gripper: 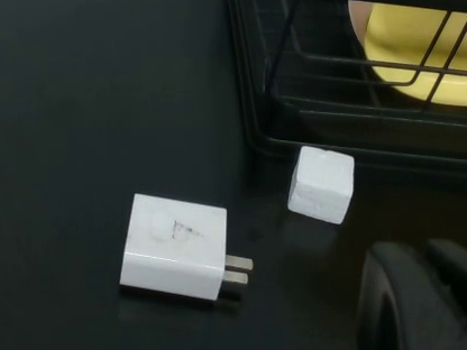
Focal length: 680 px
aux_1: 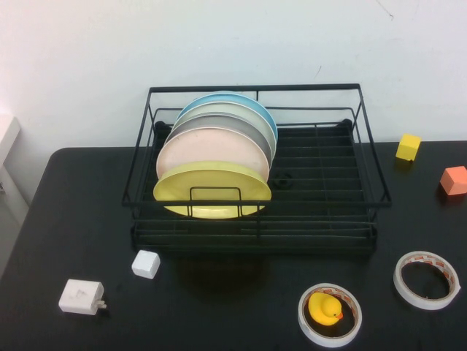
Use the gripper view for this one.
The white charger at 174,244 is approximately 0.049 m in width.
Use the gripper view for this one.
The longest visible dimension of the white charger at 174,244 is 0.070 m.
